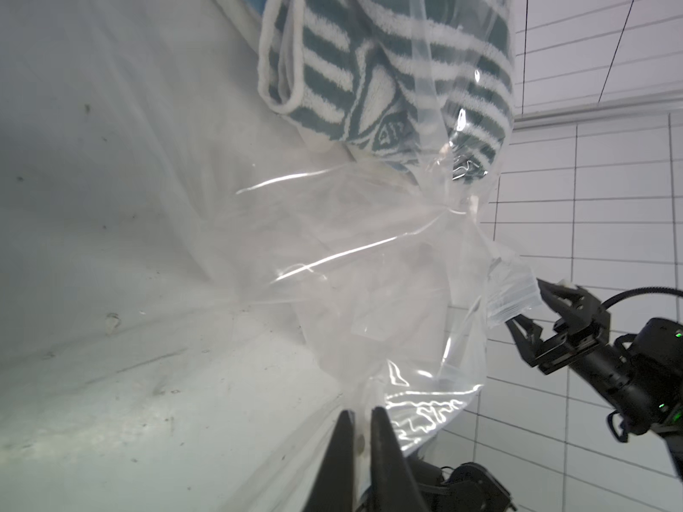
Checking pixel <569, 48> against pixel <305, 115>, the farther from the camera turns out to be pixel <569, 48>.
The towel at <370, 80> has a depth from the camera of 15.3 centimeters.
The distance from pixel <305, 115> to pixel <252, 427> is 18.2 centimeters.
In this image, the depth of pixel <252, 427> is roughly 19.0 centimeters.
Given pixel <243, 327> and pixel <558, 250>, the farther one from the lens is pixel <558, 250>.
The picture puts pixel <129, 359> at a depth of 12.7 centimeters.
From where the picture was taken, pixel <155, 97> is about 12.8 centimeters away.
